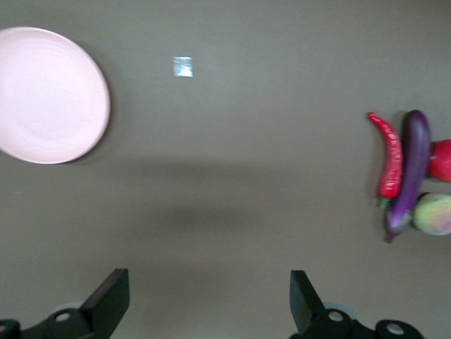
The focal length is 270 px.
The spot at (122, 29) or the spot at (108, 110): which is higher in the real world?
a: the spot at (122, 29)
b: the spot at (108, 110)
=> b
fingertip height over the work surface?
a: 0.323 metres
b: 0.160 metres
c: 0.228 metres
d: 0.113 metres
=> a
